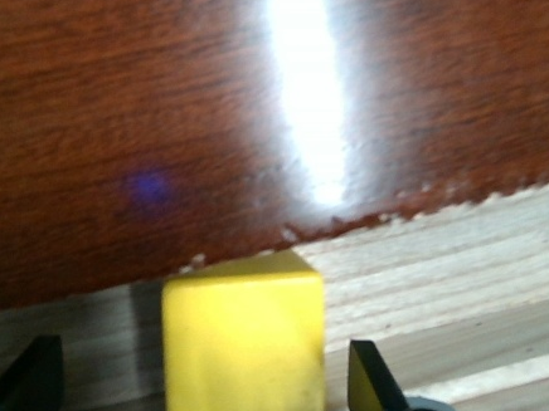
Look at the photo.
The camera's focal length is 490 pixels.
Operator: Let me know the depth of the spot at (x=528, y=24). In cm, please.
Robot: 11.4 cm, roughly.
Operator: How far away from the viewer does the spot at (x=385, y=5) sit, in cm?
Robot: Around 10.7 cm.
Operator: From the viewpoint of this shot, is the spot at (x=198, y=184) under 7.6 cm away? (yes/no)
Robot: No
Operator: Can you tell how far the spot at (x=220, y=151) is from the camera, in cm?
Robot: Estimated at 10.3 cm.
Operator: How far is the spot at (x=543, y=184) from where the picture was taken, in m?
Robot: It's roughly 0.119 m from the lens.
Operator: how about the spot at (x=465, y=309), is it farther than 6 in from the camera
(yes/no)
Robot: Yes
